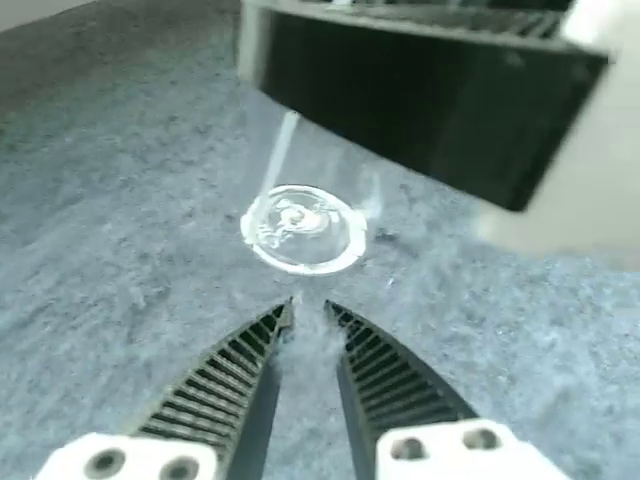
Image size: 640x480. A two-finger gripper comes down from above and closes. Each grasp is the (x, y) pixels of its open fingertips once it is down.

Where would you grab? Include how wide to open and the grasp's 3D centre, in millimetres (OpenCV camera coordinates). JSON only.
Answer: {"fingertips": [[252, 277], [349, 202]], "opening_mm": 72, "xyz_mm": [-9, 0, 247]}

